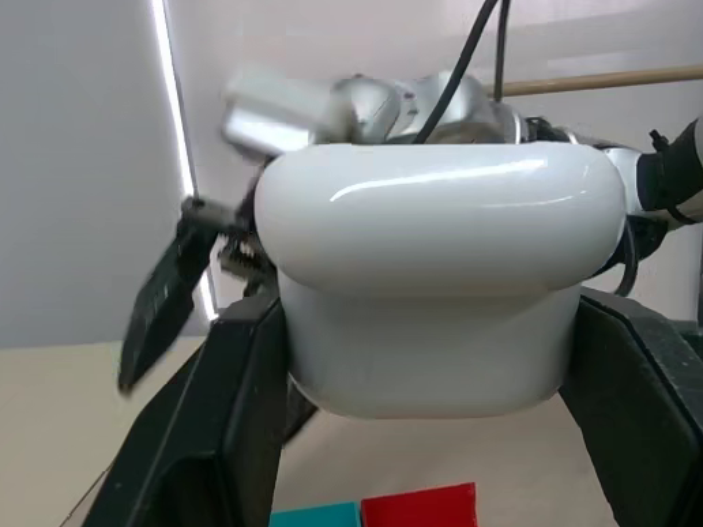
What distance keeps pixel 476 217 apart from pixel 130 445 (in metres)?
0.051

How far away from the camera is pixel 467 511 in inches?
12.64

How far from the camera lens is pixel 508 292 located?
76mm

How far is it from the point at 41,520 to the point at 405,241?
1.445 ft

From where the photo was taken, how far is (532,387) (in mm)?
89

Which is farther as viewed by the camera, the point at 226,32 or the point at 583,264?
the point at 226,32

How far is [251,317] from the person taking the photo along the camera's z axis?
85 millimetres

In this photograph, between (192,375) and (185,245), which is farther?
(185,245)

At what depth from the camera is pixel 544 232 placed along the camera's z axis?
0.070 meters

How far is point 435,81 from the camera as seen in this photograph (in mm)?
283

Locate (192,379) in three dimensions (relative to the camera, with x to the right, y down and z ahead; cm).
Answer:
(-2.1, 1.5, 7.2)

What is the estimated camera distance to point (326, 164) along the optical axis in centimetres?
7.6

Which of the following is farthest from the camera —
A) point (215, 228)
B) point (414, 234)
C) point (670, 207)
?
point (670, 207)

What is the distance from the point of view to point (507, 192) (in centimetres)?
7.1

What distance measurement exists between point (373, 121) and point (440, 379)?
17.8 cm

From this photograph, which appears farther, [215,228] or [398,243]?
[215,228]

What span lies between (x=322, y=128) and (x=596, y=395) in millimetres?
158

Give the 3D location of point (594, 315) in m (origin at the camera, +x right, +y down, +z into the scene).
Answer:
(0.039, 0.008, 0.084)

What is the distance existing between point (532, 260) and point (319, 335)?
3.5 centimetres

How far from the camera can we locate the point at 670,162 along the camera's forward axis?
32.3cm

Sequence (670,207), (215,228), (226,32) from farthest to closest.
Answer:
(226,32)
(670,207)
(215,228)

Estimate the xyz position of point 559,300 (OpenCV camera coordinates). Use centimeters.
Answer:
(3.2, 0.6, 8.2)

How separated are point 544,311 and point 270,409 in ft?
0.147
